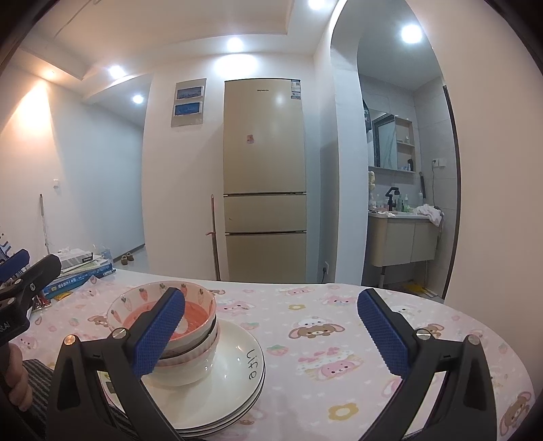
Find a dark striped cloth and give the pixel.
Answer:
(37,393)

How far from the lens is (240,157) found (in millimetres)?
1206

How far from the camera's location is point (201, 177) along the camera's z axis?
166.2 cm

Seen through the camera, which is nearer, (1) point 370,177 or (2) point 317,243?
(1) point 370,177

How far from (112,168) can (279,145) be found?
2728 mm

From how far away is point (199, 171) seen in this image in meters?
1.65

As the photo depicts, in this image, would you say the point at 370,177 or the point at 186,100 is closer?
the point at 370,177

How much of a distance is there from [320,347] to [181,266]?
5.686 ft

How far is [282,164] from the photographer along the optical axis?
4.013ft

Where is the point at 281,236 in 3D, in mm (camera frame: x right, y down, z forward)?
(71, 50, 1288)

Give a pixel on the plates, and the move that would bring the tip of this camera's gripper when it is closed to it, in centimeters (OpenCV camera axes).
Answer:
(237, 379), offset (-4.0, 14.0, 6.5)

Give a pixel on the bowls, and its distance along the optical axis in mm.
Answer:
(190, 335), 144 mm

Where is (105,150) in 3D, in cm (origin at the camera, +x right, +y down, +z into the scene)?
(-237.8, -113.3, 213.0)

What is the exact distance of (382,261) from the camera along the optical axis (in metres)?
1.44

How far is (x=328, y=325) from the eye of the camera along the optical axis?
13.20 inches

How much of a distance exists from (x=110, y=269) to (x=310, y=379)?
2.138 feet

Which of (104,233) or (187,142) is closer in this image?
(187,142)

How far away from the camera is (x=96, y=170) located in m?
2.02

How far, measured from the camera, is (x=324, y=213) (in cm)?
166.5

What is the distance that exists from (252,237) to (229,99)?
91.2cm
